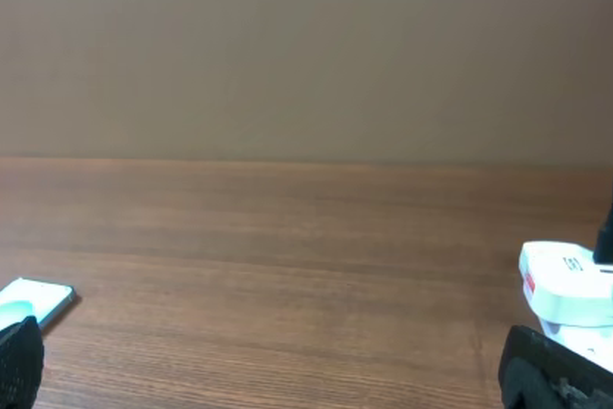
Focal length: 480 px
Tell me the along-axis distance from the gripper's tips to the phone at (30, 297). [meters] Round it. 0.25
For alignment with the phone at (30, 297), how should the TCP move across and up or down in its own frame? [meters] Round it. left by 0.21, down by 0.19
